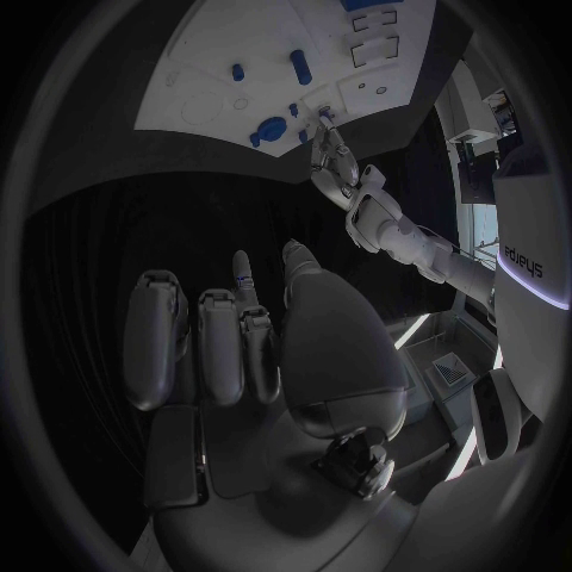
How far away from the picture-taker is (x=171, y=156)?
23.3 cm

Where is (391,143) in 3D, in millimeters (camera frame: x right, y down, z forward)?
(436, -454, 457)

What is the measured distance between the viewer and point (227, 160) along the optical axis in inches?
13.87

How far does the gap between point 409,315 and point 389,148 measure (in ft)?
3.776

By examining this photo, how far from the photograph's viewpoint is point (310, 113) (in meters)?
0.258

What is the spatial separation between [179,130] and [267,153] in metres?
0.257

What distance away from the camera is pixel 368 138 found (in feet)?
1.362

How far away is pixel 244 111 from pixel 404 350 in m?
2.985

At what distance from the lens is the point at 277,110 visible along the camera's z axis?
9.00 inches

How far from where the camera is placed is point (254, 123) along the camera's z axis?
0.248m

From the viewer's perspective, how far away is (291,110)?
22.7 centimetres

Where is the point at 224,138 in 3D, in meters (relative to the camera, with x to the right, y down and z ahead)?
(-0.117, -0.238, 0.261)

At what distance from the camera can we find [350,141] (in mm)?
423

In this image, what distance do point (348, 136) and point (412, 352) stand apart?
2.897 meters

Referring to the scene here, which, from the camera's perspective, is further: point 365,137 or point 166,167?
point 365,137

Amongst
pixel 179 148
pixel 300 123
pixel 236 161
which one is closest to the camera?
pixel 179 148

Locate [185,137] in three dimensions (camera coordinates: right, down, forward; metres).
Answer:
(-0.173, -0.210, 0.206)

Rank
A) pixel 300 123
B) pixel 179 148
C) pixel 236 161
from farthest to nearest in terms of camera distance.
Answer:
pixel 236 161
pixel 300 123
pixel 179 148

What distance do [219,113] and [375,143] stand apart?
56.9 centimetres

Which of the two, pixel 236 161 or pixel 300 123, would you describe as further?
pixel 236 161

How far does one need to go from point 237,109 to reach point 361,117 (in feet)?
0.995

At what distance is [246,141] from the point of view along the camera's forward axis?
11.69 inches
